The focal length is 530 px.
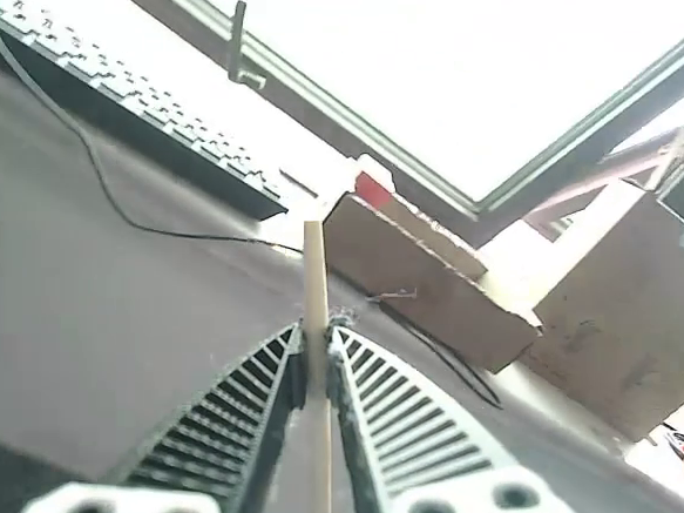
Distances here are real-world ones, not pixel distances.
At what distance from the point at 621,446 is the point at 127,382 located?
441mm

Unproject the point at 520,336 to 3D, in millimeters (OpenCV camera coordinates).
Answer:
(132, 59, 394)

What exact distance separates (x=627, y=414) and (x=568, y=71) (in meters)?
0.416

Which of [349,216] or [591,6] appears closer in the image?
[349,216]

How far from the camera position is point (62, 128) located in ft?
1.018

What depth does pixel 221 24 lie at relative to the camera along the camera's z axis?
0.666 m

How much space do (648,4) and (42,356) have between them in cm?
71.0

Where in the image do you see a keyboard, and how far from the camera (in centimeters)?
[120, 107], 31.9 centimeters

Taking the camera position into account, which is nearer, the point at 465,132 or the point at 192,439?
the point at 192,439

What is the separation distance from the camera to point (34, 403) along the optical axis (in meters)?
0.421

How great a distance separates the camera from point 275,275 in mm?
366

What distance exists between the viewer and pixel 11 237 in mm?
369

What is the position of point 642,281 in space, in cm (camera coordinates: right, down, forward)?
(26.7, 2.2, 47.4)

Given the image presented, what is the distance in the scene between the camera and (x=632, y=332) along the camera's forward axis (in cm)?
48.9

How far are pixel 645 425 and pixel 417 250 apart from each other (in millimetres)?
332

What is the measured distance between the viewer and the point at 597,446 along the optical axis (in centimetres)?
45.4

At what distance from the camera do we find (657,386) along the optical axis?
19.82 inches

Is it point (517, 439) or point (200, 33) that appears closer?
point (517, 439)
